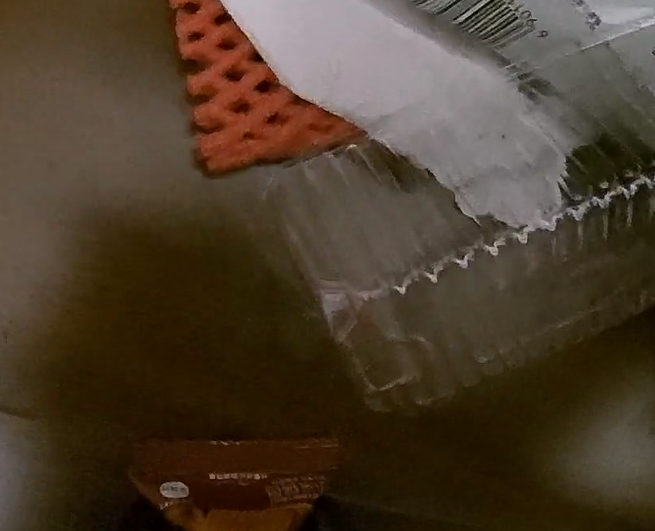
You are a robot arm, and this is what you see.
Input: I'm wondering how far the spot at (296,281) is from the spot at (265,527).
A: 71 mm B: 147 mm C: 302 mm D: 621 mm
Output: A
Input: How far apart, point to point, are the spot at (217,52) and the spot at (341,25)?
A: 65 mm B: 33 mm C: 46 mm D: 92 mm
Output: B
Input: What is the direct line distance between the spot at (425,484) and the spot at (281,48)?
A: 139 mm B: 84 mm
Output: A
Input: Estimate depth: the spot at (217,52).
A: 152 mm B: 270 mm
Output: A
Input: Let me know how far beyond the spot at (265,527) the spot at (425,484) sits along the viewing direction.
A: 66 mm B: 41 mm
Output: A
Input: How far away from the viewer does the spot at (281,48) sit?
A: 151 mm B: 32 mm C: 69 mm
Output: A
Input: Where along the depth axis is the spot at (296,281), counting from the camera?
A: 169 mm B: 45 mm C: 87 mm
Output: A
